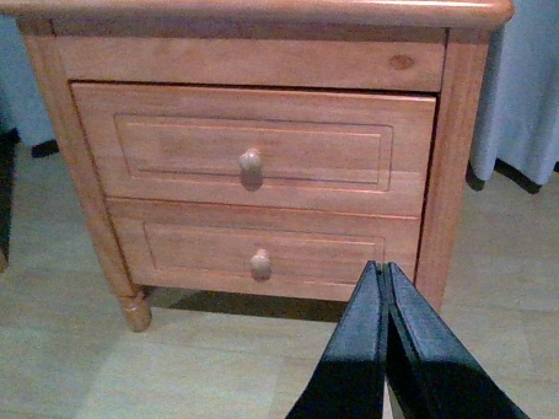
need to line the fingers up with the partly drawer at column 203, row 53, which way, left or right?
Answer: Left.
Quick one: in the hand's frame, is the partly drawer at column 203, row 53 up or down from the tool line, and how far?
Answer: Down by 7.1 cm.
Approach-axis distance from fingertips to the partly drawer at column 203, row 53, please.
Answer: 39.5 cm.
